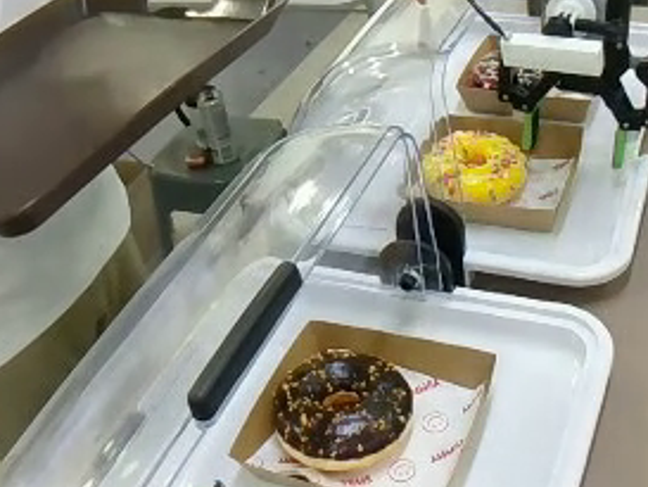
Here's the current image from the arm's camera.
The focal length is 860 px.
distance between the spot at pixel (300, 414) and the spot at pixel (91, 283) (cm)	41.4
the spot at pixel (271, 276) depth (from camera) (cm)	41.0
camera-to-spot at pixel (544, 146) distance (cm)	79.2
nearer to lens (the spot at pixel (283, 279) / the spot at pixel (383, 229))	spot at pixel (283, 279)
lens-to-spot at pixel (300, 414) distance (cm)	55.3
farther from camera (the spot at pixel (414, 300) vs the spot at pixel (91, 283))	spot at pixel (91, 283)
range the spot at pixel (544, 146) to the spot at pixel (414, 300) (cm)	24.9
spatial distance the spot at pixel (271, 276) to the spot at pixel (283, 279) (cm)	0.7
